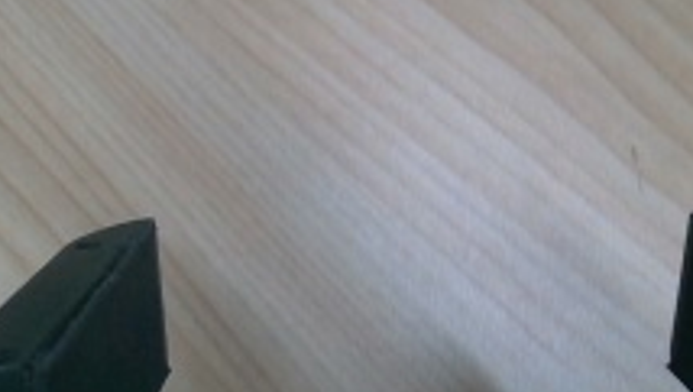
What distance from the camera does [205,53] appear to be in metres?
0.137

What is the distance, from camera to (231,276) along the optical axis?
0.120m

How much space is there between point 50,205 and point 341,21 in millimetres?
68

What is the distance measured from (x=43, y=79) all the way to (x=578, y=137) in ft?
0.346

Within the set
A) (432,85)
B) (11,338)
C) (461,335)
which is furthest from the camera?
(432,85)

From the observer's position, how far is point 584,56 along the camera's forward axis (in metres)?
0.156

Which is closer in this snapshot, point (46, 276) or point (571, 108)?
point (46, 276)

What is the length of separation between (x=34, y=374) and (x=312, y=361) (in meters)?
0.061

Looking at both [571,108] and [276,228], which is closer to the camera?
[276,228]

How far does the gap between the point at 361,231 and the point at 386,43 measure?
0.140 ft

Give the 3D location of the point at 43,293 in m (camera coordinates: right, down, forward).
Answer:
(-0.031, 0.010, 0.074)

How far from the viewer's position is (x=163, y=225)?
12.1cm

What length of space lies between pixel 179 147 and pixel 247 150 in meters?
0.012

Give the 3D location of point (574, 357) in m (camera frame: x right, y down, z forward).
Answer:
(0.042, 0.029, 0.127)

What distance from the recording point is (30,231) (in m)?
0.116

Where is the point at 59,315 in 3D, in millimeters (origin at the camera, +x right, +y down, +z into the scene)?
(-28, 12, 69)

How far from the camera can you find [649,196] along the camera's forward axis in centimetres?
14.5

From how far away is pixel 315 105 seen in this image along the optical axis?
0.451 feet

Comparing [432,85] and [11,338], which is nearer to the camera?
[11,338]

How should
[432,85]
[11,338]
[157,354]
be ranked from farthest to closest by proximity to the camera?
[432,85]
[157,354]
[11,338]

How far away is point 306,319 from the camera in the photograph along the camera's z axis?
119mm

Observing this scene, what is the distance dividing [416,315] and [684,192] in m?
0.067

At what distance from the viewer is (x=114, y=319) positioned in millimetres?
77
